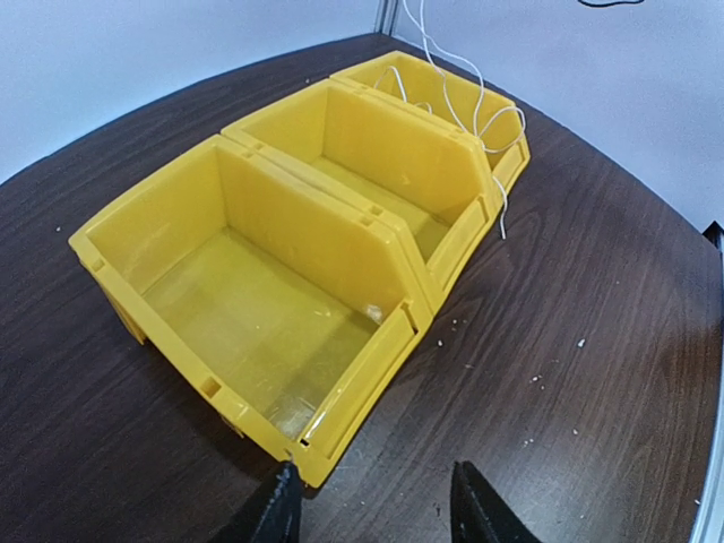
Whether the yellow bin at (x=277, y=294) is to the gripper's right. Answer yes or no. Answer: No
I need the approach-axis distance from the fingertips to the yellow bin at (x=277, y=294). I need it in centimeters. Digits only. Answer: 16.3
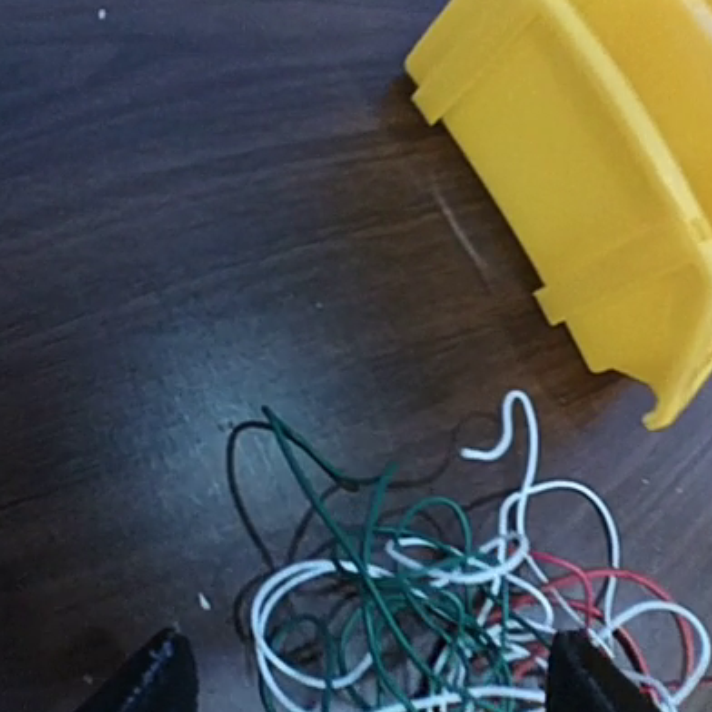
Whether the yellow bin at (x=658, y=213) is to the gripper's right. Answer yes or no. Answer: Yes
I need the approach-axis distance from the fingertips to the yellow bin at (x=658, y=213). I need it in centimeters. Digits only. Answer: 10.5
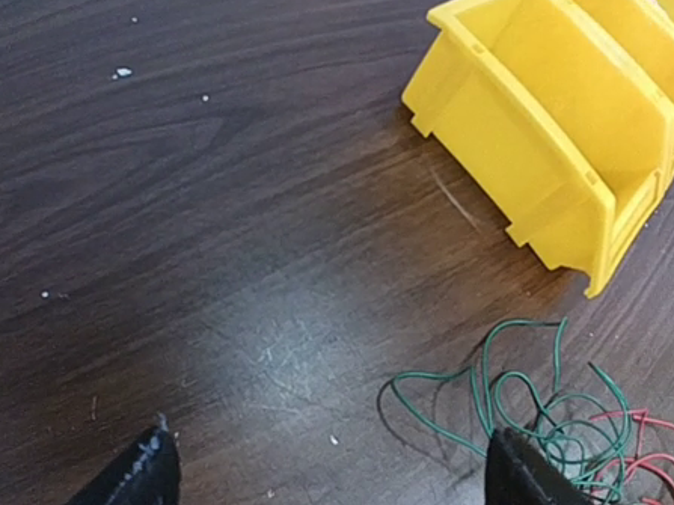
Whether the yellow bin at (x=573, y=172) is to the gripper's right. Answer yes or no. Answer: Yes
I need the approach-axis distance from the fingertips to the yellow bin at (x=573, y=172). I need it in centimeters. Digits only. Answer: 15.3
